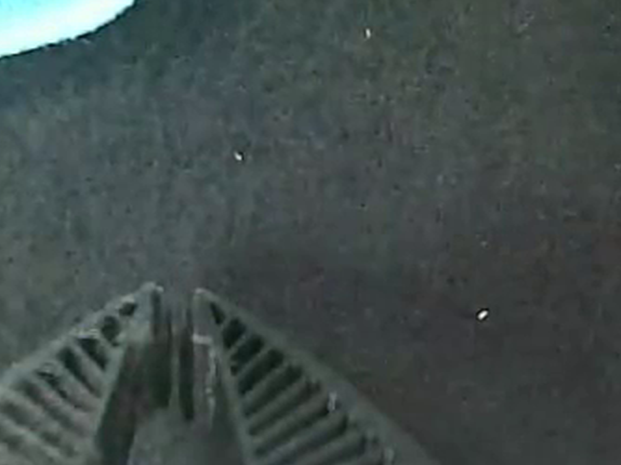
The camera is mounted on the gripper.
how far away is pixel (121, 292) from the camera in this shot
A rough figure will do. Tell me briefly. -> Close to 141 millimetres.
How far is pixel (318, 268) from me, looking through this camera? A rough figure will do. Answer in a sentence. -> Its depth is about 144 millimetres.
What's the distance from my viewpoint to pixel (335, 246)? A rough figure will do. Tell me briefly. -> Around 145 millimetres.
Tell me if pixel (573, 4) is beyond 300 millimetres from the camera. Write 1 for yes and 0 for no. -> 0
